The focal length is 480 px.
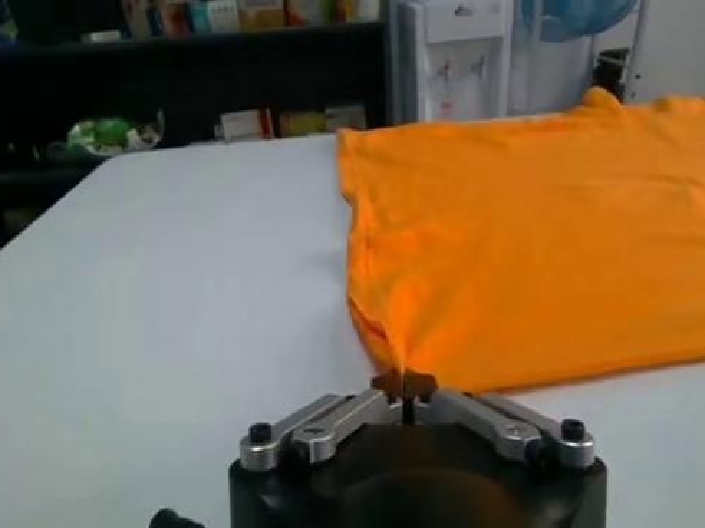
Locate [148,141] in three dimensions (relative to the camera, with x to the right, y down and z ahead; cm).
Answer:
(-71.2, -42.8, 169.4)

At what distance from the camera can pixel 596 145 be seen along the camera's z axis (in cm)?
49.1

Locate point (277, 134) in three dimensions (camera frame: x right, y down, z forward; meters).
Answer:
(-0.275, -0.482, 1.784)

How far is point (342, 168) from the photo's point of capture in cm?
48.1

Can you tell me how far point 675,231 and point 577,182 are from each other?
0.335ft

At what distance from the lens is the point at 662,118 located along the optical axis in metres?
0.543

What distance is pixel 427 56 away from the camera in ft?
4.582

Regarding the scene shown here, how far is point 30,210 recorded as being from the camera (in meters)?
1.861

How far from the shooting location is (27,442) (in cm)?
22.8

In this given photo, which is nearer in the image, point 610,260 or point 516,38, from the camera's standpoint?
point 610,260

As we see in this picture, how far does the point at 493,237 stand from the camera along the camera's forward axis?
1.148 ft

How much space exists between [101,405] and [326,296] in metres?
0.138

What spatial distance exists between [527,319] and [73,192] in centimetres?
47.4

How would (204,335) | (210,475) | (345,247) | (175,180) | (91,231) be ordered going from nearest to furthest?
(210,475), (204,335), (345,247), (91,231), (175,180)

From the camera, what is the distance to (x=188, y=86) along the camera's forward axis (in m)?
1.724

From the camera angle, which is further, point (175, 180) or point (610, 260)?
point (175, 180)

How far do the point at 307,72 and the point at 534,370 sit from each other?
5.494 feet

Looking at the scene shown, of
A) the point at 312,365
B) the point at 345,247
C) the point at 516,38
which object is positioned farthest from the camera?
the point at 516,38

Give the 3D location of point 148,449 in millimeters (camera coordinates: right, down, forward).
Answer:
(-93, 85, 217)

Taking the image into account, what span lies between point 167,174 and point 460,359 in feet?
1.371

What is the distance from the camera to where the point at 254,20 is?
155.8cm

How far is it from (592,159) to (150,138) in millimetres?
1603
